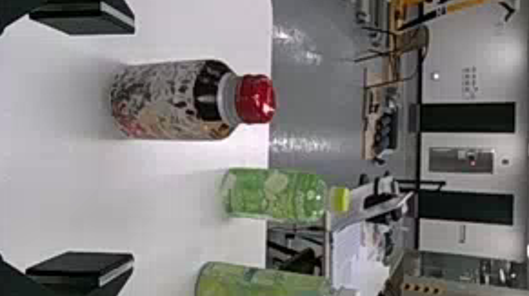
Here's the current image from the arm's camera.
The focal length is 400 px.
How much length does the red-capped bottle have (centimetres)? Answer in JSON.
Answer:
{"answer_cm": 13.4}
Judging by the image, how wide do you think the red-capped bottle is (centimetres)? Answer in JSON.
Answer:
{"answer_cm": 5.8}
How far is the red-capped bottle from where the picture was taken (centimetres)? Answer in JSON.
Answer:
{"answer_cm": 28.7}
